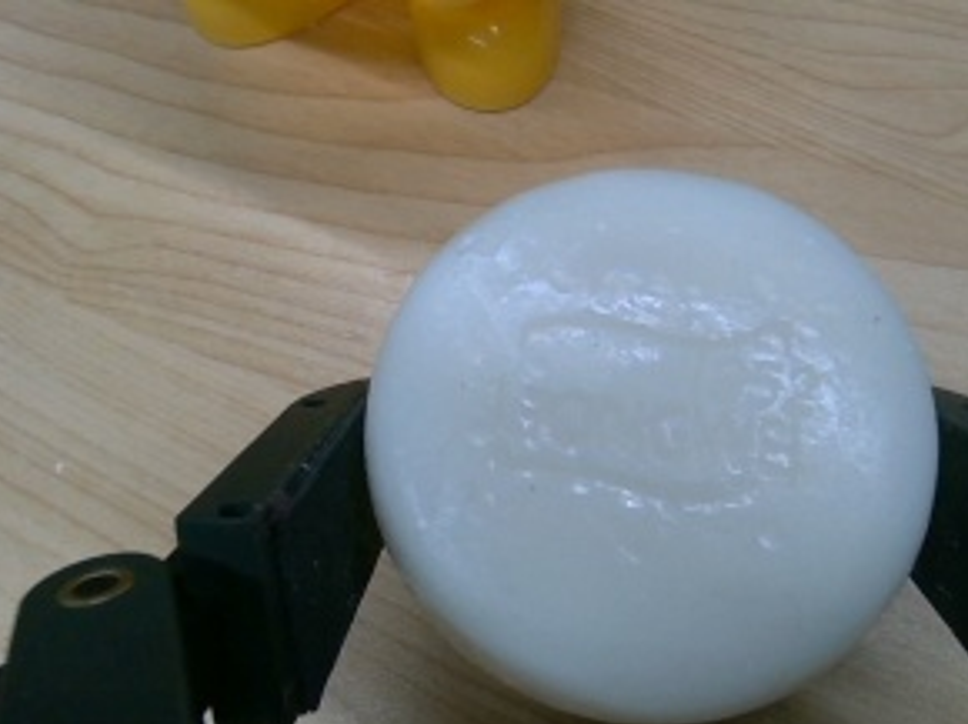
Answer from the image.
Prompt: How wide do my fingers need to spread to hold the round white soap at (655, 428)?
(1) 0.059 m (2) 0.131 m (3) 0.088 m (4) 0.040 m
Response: 1

